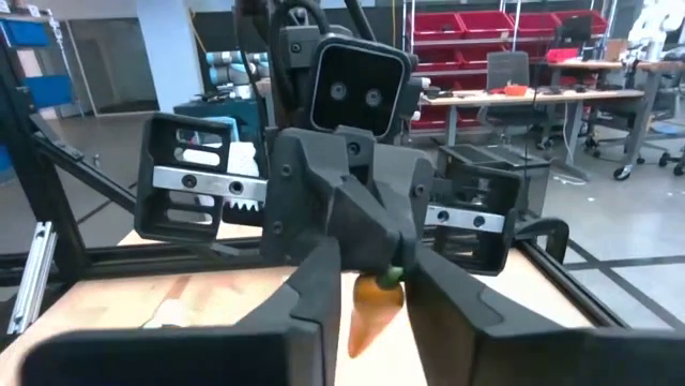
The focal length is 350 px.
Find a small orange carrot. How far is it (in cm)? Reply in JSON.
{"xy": [379, 293], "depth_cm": 9.8}
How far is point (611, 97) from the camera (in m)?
2.880
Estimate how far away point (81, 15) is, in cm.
406.3
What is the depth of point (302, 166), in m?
0.144
